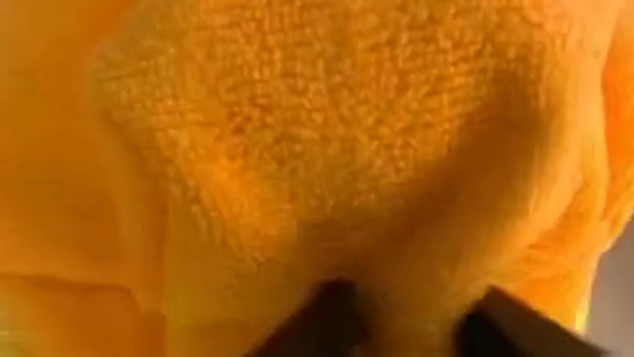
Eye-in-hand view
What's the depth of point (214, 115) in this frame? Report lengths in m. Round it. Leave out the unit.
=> 0.09
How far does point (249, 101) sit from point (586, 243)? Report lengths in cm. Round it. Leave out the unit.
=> 6
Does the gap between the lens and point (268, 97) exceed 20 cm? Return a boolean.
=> False
